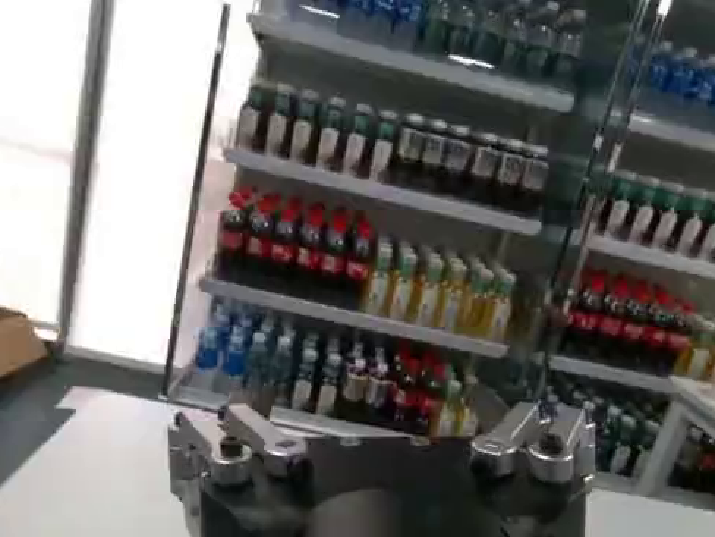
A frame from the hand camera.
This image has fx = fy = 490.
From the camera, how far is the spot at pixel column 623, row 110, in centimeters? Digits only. 117.5
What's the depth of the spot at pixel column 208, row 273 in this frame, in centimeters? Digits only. 133.4
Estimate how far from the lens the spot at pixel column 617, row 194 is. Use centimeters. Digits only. 137.6
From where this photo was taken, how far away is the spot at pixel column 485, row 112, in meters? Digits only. 1.534
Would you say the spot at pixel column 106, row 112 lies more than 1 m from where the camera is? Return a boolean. True
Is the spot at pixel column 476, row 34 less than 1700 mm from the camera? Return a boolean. True
